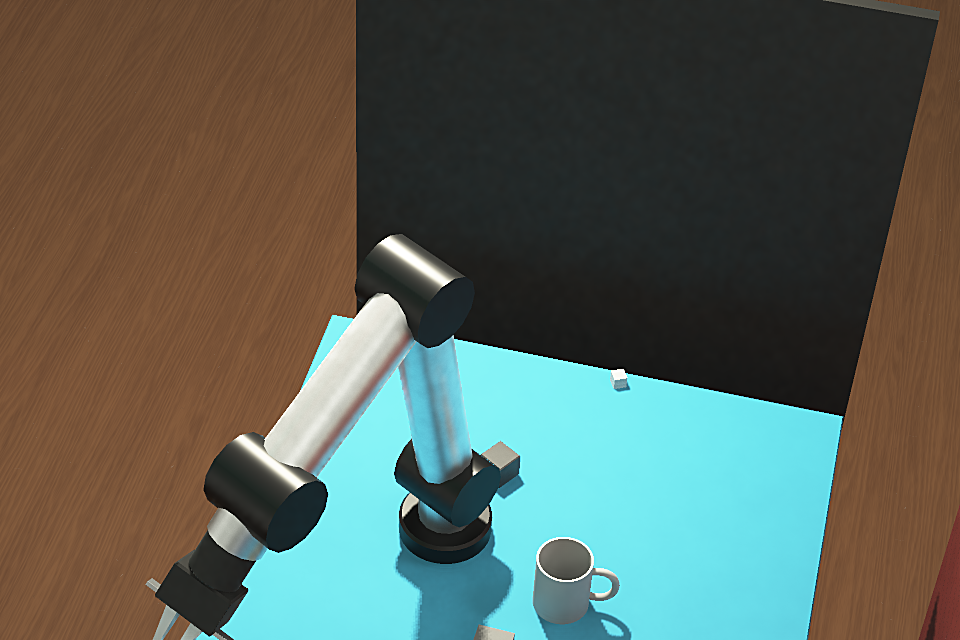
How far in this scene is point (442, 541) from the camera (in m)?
2.774

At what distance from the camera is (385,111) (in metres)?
3.048

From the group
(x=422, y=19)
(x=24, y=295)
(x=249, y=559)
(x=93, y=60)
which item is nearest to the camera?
(x=249, y=559)

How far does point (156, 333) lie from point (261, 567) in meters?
1.588

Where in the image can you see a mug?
[567,580]

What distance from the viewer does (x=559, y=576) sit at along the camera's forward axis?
2772mm

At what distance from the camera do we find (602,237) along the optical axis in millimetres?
3114

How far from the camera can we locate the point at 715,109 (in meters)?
2.905

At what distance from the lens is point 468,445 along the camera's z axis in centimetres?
268.8

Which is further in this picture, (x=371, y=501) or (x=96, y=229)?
(x=96, y=229)

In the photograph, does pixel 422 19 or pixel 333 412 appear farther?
pixel 422 19

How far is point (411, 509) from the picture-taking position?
2.812m

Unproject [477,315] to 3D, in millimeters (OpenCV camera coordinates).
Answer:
(-4, -7, 3286)

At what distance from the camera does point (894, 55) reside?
9.104ft

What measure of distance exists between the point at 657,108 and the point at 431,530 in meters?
0.667

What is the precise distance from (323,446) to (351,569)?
458 millimetres

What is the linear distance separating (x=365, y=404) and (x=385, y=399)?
1.997 feet

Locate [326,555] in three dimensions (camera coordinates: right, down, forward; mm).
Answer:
(-204, 313, 2794)
